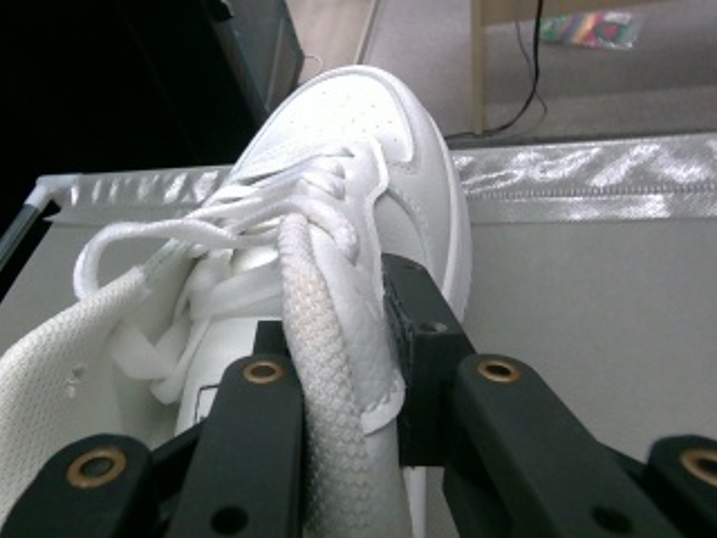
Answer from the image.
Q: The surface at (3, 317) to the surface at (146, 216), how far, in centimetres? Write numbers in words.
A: Nine centimetres.
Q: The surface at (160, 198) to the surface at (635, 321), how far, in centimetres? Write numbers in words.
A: Twenty-four centimetres.
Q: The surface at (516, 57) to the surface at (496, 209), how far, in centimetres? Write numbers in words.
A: One hundred sixty-three centimetres.
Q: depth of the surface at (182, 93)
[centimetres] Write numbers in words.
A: One hundred sixteen centimetres.
